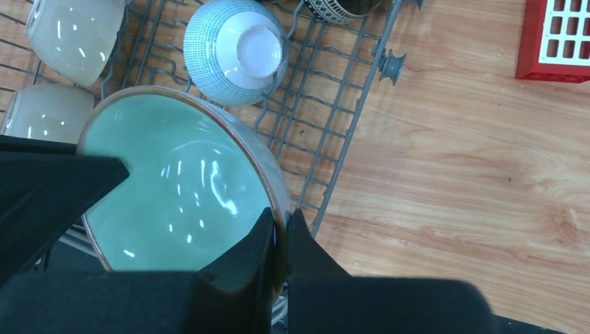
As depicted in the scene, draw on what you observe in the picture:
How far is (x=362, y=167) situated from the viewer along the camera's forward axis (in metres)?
0.38

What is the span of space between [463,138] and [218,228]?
0.30 m

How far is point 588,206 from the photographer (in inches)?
13.62

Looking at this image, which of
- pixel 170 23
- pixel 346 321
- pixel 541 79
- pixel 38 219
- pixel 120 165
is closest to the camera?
pixel 346 321

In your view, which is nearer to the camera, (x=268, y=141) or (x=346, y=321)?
(x=346, y=321)

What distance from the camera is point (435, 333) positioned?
3.0 cm

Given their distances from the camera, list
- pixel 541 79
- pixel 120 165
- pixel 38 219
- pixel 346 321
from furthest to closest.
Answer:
pixel 541 79 > pixel 120 165 > pixel 38 219 > pixel 346 321

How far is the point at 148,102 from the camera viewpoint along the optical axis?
145 millimetres

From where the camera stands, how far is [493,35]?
1.167 ft

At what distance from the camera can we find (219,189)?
0.587 ft

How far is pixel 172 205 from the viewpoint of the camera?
0.18 metres

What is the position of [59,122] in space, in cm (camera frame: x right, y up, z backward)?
(-24.7, 4.7, -34.8)

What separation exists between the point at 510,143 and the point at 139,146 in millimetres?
365

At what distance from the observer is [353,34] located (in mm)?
378

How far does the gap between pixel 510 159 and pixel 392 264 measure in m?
0.17

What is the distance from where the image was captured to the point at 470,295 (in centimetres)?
3.2

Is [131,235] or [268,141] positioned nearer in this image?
[131,235]

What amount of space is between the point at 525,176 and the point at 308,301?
408 millimetres

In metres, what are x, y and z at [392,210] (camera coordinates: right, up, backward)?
(0.112, -0.049, -0.377)

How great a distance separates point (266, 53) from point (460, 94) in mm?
217

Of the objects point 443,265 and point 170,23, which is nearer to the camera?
point 443,265

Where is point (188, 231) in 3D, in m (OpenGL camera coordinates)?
(-0.059, -0.036, -0.185)

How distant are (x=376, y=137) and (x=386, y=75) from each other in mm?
98
